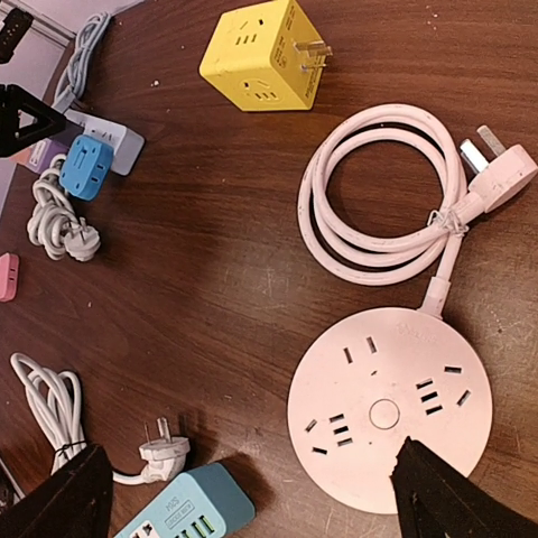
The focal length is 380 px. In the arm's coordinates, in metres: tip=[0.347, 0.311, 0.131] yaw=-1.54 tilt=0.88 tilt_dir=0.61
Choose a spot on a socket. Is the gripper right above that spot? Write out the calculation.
Socket: pixel (390, 376)
Spot straight below the gripper: (358, 425)
Error right in the image ≈ 0.017 m
Error up in the image ≈ 0.023 m
Image right, in the arm's axes = (cos(yaw), sin(yaw)) = (cos(-1.54), sin(-1.54)) = (0.031, -1.000)
Image up, in the arm's axes = (-sin(yaw), cos(yaw)) = (1.000, 0.031)
Move = error right · image right + error up · image up = 0.017 · (0.031, -1.000) + 0.023 · (1.000, 0.031) = (0.024, -0.016) m
Goal = tip + move = (0.347, 0.311) + (0.024, -0.016) = (0.371, 0.295) m
Distance to move = √(0.024² + (-0.016)²) = 0.029 m
Lined up (within 0.02 m)? 0.029 ≥ 0.02, so no
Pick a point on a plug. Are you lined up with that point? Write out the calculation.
Plug: pixel (166, 453)
Spot straight below the gripper: (358, 425)
Error right in the image ≈ -0.125 m
Error up in the image ≈ -0.025 m
Image right, in the arm's axes = (cos(yaw), sin(yaw)) = (cos(-1.54), sin(-1.54)) = (0.031, -1.000)
Image up, in the arm's axes = (-sin(yaw), cos(yaw)) = (1.000, 0.031)
Move = error right · image right + error up · image up = -0.125 · (0.031, -1.000) + (-0.025) · (1.000, 0.031) = (-0.029, 0.124) m
Goal = tip + move = (0.347, 0.311) + (-0.029, 0.124) = (0.318, 0.435) m
Distance to move = √((-0.029)² + 0.124²) = 0.127 m
Lined up (within 0.02 m)? 0.127 ≥ 0.02, so no
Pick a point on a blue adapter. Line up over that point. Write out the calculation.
Blue adapter: pixel (89, 161)
Spot straight below the gripper: (358, 425)
Error right in the image ≈ -0.217 m
Error up in the image ≈ 0.210 m
Image right, in the arm's axes = (cos(yaw), sin(yaw)) = (cos(-1.54), sin(-1.54)) = (0.031, -1.000)
Image up, in the arm's axes = (-sin(yaw), cos(yaw)) = (1.000, 0.031)
Move = error right · image right + error up · image up = -0.217 · (0.031, -1.000) + 0.210 · (1.000, 0.031) = (0.203, 0.224) m
Goal = tip + move = (0.347, 0.311) + (0.203, 0.224) = (0.550, 0.535) m
Distance to move = √(0.203² + 0.224²) = 0.302 m
Already lined up (within 0.02 m)? 0.302 ≥ 0.02, so no
